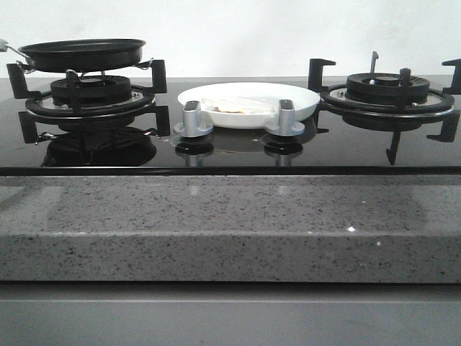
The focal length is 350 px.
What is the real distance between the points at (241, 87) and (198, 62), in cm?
26.8
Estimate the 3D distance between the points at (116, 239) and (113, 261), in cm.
1.8
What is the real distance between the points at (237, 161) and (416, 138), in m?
0.423
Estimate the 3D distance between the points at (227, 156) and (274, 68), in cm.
23.3
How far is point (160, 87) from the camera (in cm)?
53.4
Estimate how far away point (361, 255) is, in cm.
23.6
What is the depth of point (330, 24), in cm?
74.7
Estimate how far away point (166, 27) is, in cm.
75.2
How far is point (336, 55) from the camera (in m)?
0.767
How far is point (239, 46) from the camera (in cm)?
76.2
